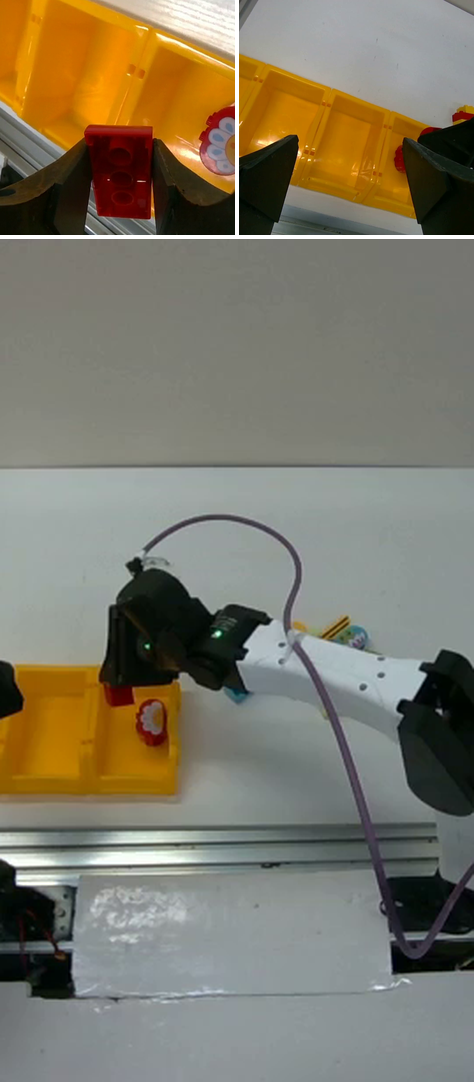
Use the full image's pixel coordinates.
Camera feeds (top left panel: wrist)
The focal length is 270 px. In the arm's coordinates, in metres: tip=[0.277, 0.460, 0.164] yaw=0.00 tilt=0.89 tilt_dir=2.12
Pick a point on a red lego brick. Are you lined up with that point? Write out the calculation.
Red lego brick: pixel (121, 171)
Going straight down, the gripper lands at: (121, 145)
Gap right in the image ≈ 0.010 m
Gap up in the image ≈ -0.008 m
Image right, in the arm's axes = (cos(yaw), sin(yaw)) = (cos(0.00), sin(0.00)) = (1.000, 0.000)
Image up, in the arm's axes = (-sin(yaw), cos(yaw)) = (0.000, 1.000)
Move = gap right · image right + gap up · image up = 0.010 · (1.000, 0.000) + (-0.008) · (0.000, 1.000) = (0.010, -0.008) m
Target = tip + move = (0.277, 0.460) + (0.010, -0.008) = (0.287, 0.452) m
Length of the move = √(0.010² + (-0.008)²) = 0.013 m
Lined up (within 0.02 m)? 0.013 < 0.02, so yes
